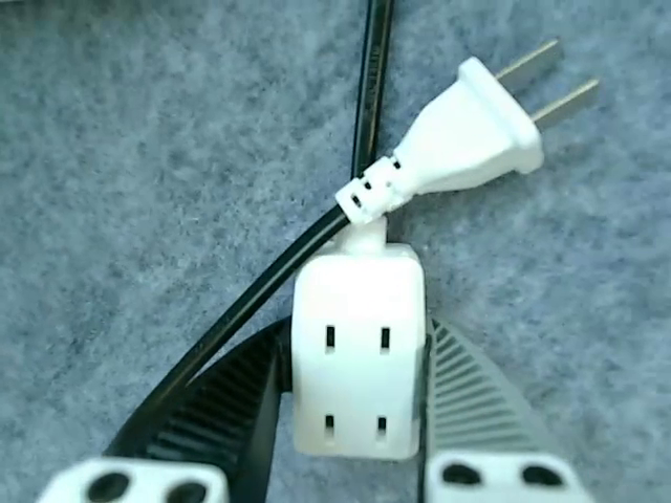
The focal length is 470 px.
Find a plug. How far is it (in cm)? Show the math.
Location: (474, 135)
Opposite edges: (427, 105), (501, 176)
Span in the image = sqrt((501 - 427)^2 + (176 - 105)^2) = 103 px
Real span: about 2.0 cm
Distance from the camera = focal length * real span / span in the image = 470 * 2.0 / 103 = 9.1 cm
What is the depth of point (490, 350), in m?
0.121
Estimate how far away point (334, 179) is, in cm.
11.2
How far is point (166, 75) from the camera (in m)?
0.111
